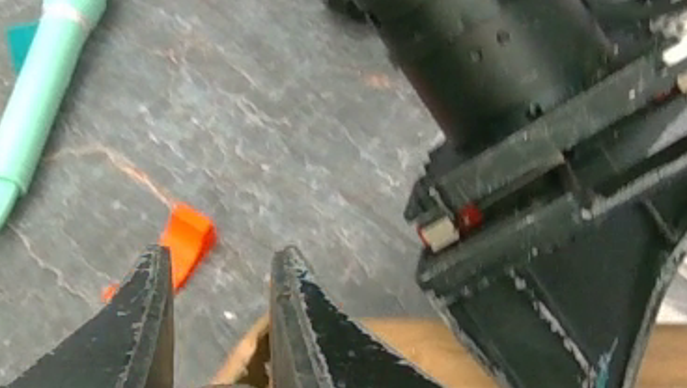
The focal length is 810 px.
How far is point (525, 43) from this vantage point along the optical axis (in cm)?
23.6

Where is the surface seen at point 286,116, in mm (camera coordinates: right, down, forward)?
(-40, -53, 553)

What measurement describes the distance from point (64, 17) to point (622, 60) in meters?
0.425

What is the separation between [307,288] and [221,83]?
465mm

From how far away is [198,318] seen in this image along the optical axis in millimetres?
474

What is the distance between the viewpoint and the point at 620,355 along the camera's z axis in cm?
24.4

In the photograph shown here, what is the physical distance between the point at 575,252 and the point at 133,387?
0.581ft

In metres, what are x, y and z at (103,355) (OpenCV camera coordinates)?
(-0.028, 0.019, 0.091)

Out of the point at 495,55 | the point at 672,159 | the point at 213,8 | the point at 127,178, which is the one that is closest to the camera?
the point at 672,159

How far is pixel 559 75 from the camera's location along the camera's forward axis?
0.237 metres

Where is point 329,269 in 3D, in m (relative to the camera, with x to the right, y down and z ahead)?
(-0.010, 0.046, 0.494)

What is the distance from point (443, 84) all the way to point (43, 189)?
0.353m

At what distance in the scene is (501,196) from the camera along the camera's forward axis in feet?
0.770

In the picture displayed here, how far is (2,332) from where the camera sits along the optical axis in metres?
0.462

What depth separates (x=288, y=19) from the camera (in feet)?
1.968

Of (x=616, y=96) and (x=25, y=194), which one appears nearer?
(x=616, y=96)

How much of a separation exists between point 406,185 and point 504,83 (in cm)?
29.0

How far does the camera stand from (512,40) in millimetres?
236

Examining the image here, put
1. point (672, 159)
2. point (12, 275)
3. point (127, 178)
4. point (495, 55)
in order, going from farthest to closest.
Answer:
point (127, 178) → point (12, 275) → point (495, 55) → point (672, 159)

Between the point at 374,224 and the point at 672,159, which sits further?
the point at 374,224

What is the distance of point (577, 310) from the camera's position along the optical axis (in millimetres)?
241

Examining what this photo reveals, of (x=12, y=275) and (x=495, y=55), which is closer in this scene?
(x=495, y=55)

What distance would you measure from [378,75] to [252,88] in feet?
0.290
